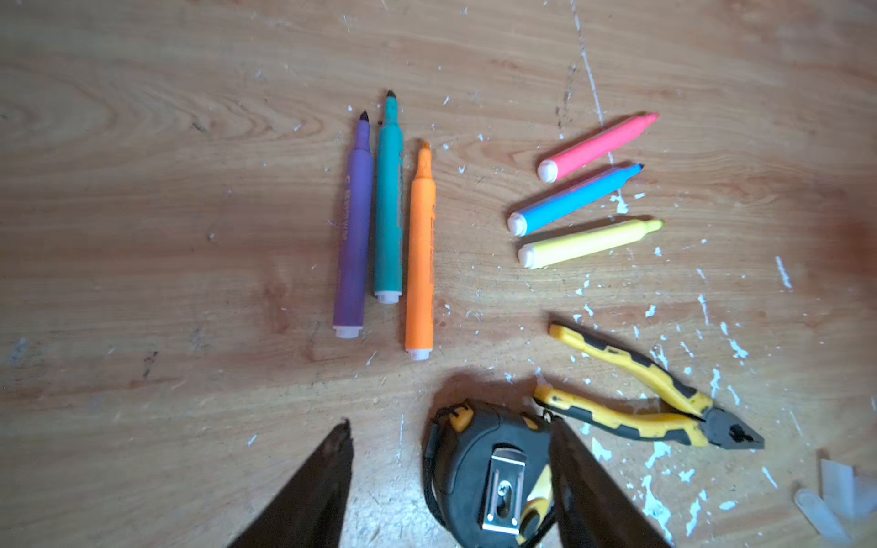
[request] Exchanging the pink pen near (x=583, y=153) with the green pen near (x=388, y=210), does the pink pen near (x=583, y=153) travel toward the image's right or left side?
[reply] left
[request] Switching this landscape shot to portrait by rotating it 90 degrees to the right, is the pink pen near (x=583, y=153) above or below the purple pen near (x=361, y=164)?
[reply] below
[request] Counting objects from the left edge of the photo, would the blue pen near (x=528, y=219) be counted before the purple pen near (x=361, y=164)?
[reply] no
